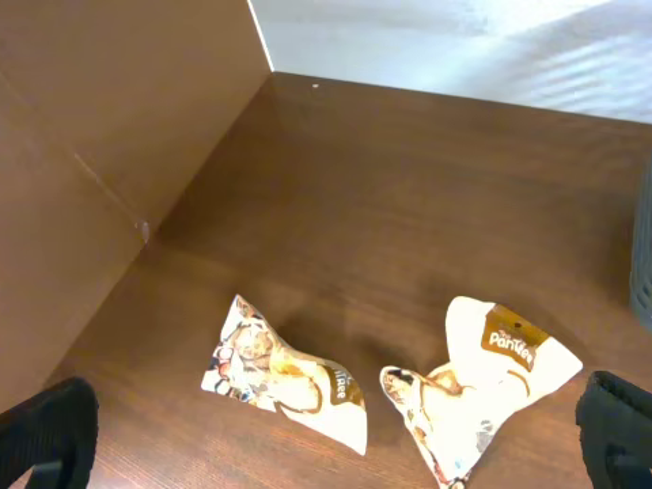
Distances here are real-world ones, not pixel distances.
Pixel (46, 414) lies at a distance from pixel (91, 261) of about 0.614 meters.
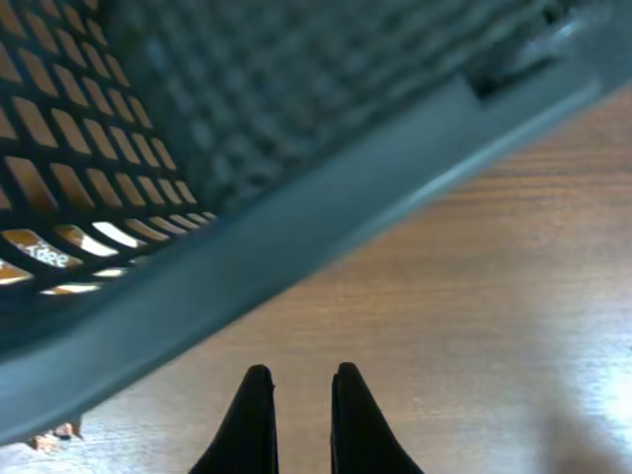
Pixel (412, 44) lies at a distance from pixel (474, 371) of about 0.260 meters.
